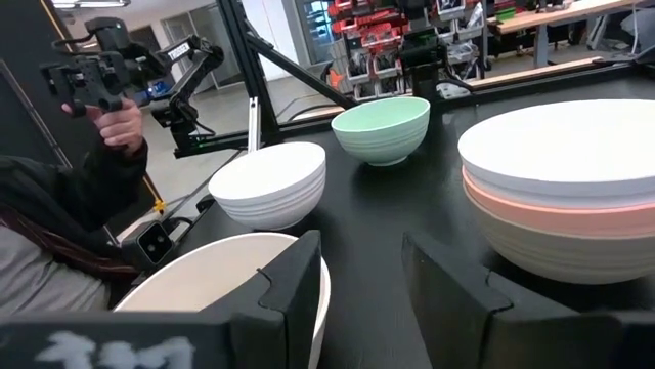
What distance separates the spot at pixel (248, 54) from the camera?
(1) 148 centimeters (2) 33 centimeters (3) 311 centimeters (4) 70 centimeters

(4)

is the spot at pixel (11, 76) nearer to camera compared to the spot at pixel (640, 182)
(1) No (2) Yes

(1)

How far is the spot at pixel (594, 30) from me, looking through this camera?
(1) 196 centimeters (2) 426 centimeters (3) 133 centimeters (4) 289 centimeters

(4)

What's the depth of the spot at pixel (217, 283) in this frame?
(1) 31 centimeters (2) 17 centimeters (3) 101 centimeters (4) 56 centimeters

(1)

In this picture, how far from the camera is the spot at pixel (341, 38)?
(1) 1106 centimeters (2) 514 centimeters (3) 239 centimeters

(3)

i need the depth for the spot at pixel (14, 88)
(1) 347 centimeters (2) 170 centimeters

(2)

